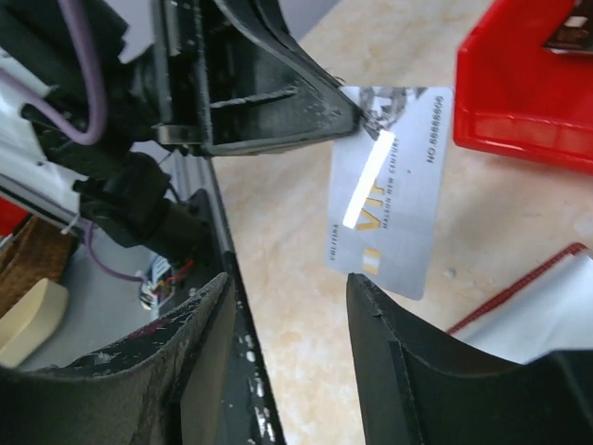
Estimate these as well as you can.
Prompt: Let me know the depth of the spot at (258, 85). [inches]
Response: 8.0 inches

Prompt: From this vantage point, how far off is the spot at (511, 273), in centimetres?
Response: 25.0 centimetres

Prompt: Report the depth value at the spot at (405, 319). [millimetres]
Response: 98 millimetres

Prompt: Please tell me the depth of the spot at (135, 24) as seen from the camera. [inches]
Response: 24.8 inches

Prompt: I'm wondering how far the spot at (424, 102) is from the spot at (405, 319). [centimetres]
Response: 9.2 centimetres

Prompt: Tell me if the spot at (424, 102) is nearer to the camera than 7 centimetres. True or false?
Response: False

